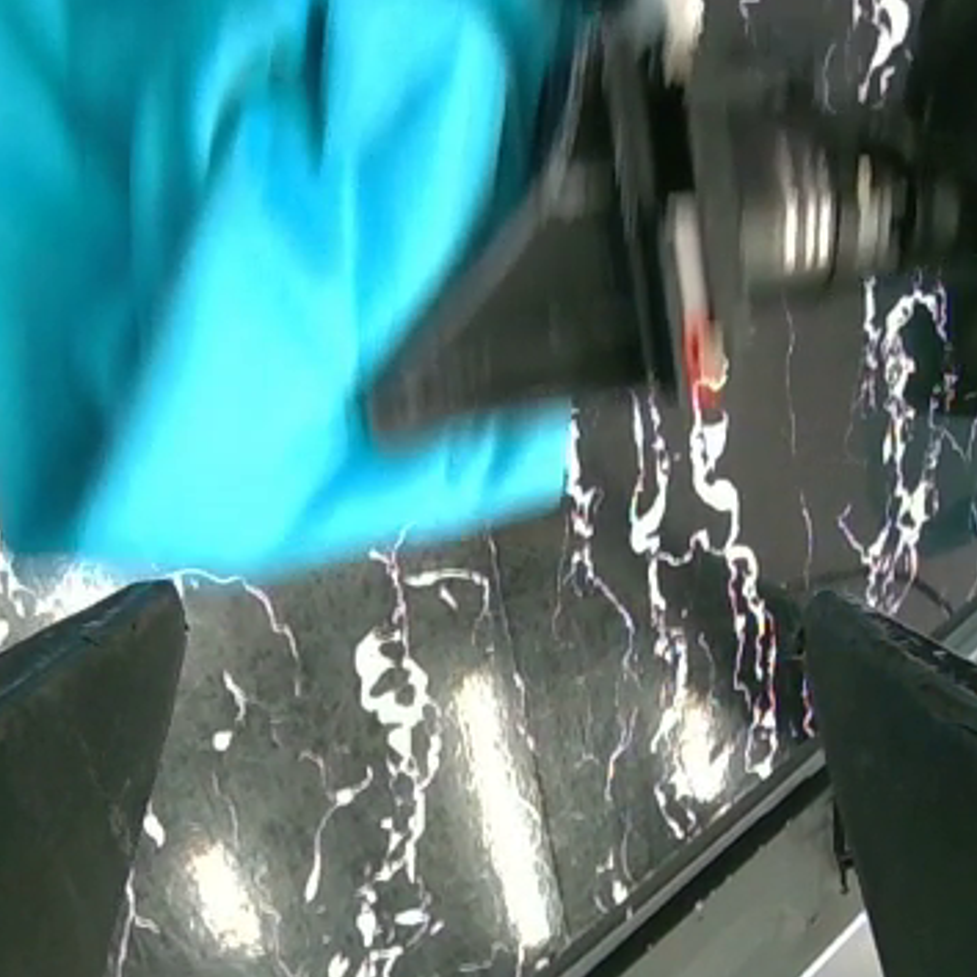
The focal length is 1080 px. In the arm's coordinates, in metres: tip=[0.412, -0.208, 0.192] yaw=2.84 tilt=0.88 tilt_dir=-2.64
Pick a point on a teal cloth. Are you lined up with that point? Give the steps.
Teal cloth: pixel (224, 59)
Spot straight below the gripper: (129, 419)
Gap right in the image ≈ 0.029 m
Gap up in the image ≈ 0.080 m
Image right, in the arm's axes = (cos(yaw), sin(yaw)) = (cos(2.84), sin(2.84)) = (-0.955, 0.297)
Image up, in the arm's axes = (-sin(yaw), cos(yaw)) = (-0.297, -0.955)
Move = gap right × image right + gap up × image up = 0.029 × (-0.955, 0.297) + 0.080 × (-0.297, -0.955) = (-0.051, -0.068) m
Goal = tip + move = (0.412, -0.208) + (-0.051, -0.068) = (0.361, -0.276) m
Length of the move = √((-0.051)² + (-0.068)²) = 0.085 m
Lined up (within 0.02 m)? 0.085 ≥ 0.02, so no
